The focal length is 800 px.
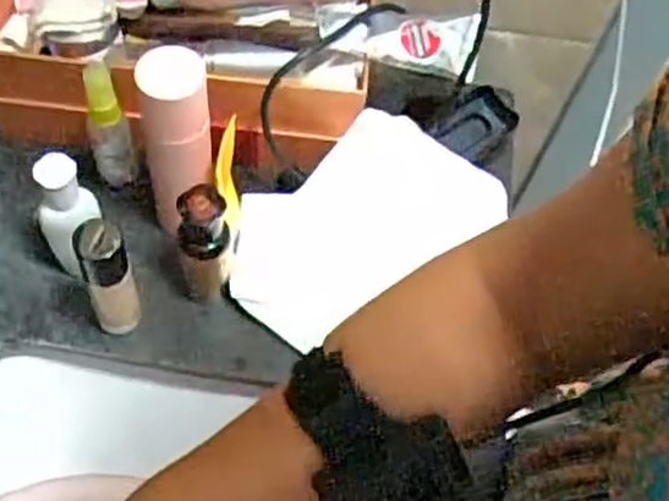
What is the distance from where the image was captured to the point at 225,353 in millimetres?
597

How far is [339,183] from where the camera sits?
0.65 m

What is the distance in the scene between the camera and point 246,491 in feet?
1.35

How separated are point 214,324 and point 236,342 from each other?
0.02 m

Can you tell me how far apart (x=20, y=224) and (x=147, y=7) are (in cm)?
21.1

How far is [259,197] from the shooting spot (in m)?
0.64

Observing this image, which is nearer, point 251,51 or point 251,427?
point 251,427

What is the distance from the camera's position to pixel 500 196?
25.01 inches

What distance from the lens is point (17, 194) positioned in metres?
0.67

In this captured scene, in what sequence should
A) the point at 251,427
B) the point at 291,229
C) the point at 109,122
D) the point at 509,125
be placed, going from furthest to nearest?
the point at 509,125
the point at 291,229
the point at 109,122
the point at 251,427

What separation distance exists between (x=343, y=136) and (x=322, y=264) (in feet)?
0.34

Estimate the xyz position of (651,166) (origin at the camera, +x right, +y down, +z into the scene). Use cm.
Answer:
(11.7, -3.1, 31.4)

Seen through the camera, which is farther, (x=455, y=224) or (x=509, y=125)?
(x=509, y=125)

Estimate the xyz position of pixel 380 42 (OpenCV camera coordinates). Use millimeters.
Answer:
(35, -161, 626)

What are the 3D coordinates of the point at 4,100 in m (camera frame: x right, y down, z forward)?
(-0.276, -0.126, 0.645)

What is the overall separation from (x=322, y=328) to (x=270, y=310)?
4.5 cm

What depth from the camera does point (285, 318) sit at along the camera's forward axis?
0.66 metres

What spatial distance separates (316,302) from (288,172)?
113 mm

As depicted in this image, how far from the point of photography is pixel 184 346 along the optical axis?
0.60 metres

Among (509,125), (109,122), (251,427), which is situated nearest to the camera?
(251,427)

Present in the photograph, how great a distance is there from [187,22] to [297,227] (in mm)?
196

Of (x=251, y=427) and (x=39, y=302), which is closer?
(x=251, y=427)

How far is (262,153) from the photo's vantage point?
66.4cm
